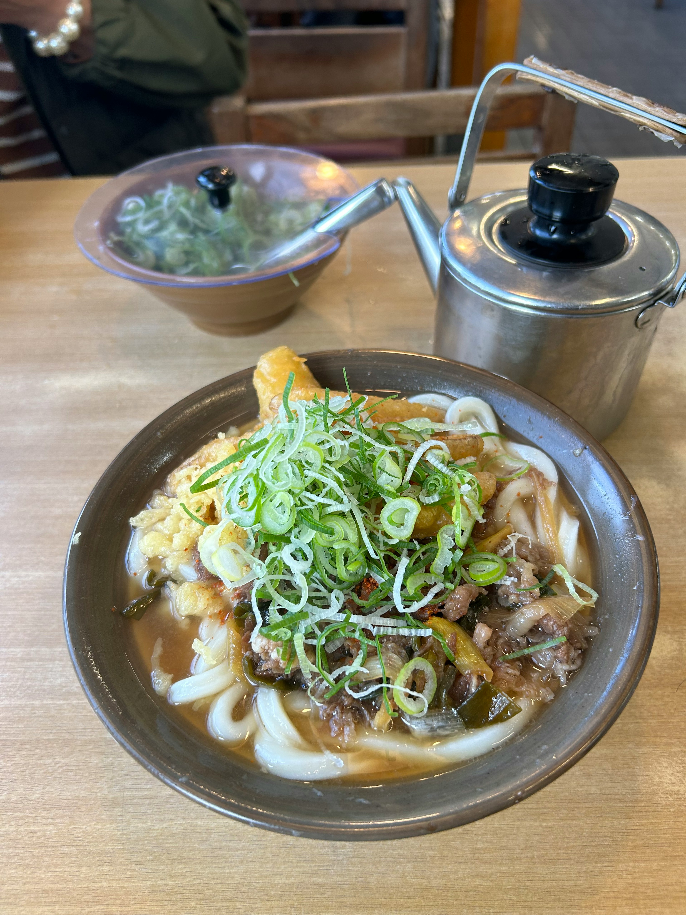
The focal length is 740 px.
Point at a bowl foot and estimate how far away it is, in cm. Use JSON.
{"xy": [244, 325], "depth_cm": 42.9}
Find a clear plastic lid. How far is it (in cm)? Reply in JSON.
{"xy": [203, 234], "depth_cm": 42.3}
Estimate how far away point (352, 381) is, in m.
0.344
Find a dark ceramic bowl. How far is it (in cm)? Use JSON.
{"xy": [389, 798], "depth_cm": 23.9}
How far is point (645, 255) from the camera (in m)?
0.314
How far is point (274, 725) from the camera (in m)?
0.267
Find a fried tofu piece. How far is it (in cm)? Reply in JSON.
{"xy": [309, 386], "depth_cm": 33.0}
